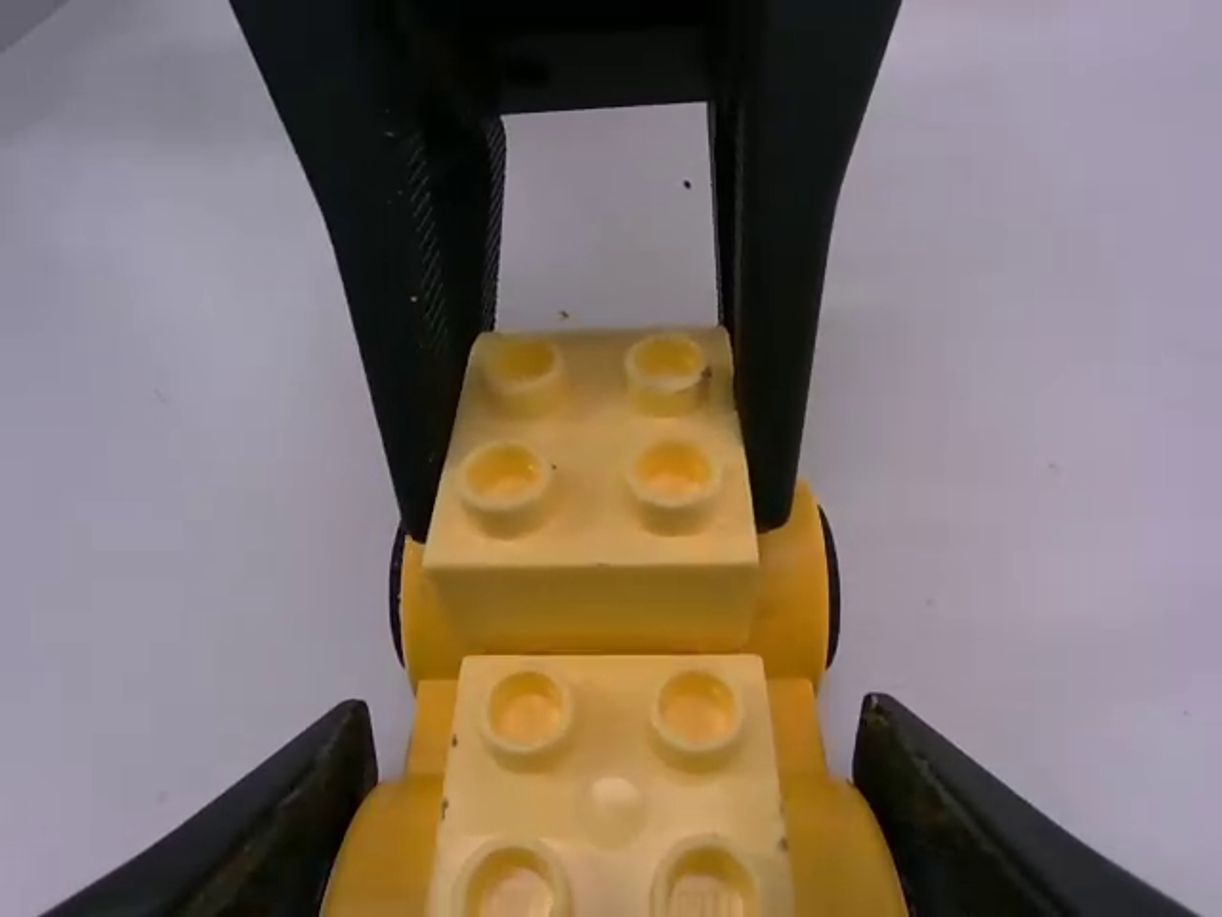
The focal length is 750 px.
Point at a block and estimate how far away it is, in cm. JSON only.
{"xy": [613, 788], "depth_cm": 6.9}
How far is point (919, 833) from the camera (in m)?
0.075
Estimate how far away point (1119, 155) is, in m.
0.233
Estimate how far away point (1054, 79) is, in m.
0.273
